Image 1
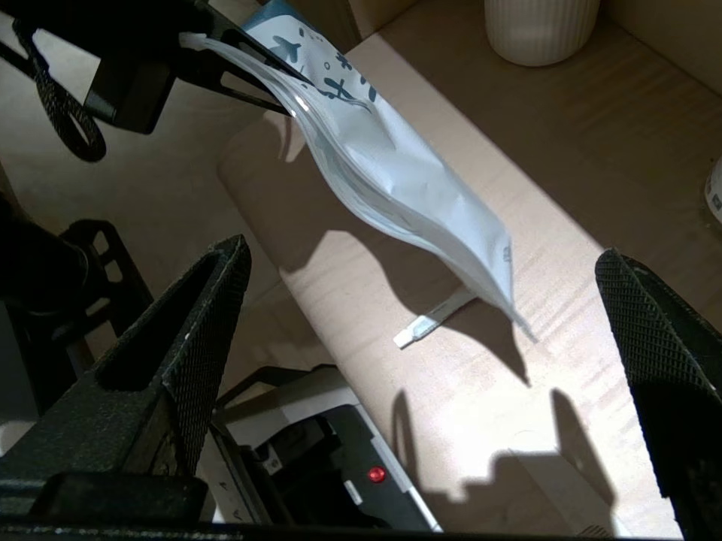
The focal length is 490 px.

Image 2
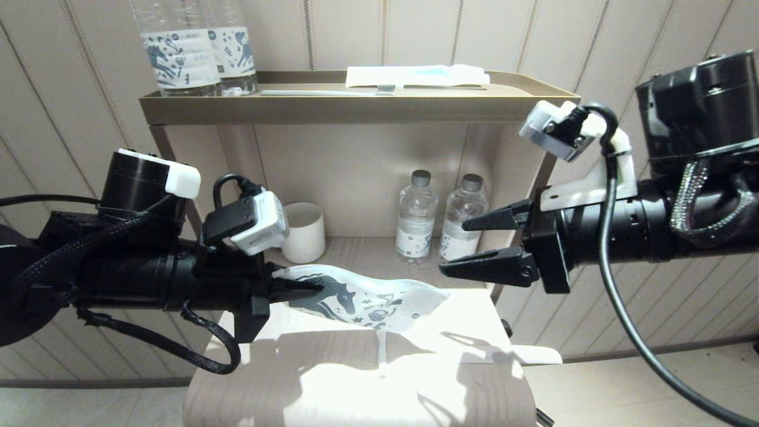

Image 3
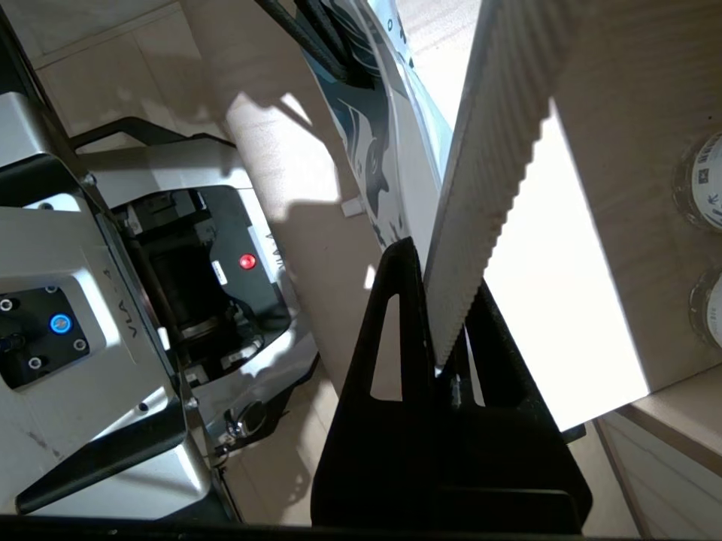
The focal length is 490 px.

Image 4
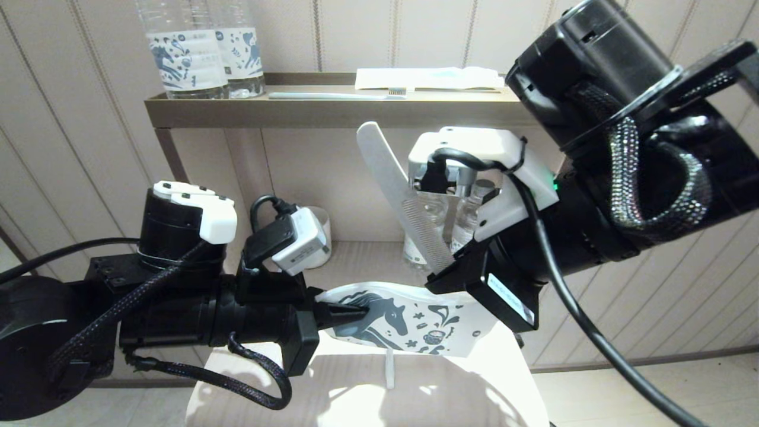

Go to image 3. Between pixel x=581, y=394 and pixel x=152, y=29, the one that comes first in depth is pixel x=581, y=394.
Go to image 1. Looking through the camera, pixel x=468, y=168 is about 389 millimetres away.
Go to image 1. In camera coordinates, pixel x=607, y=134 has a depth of 364 millimetres.
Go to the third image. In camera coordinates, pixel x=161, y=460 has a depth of 409 millimetres.
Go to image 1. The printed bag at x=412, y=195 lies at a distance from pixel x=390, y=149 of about 28 millimetres.
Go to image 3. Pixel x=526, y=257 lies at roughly 328 millimetres from the camera.
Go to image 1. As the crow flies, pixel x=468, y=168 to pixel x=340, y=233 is 116 millimetres.
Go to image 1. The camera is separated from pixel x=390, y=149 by 241 millimetres.
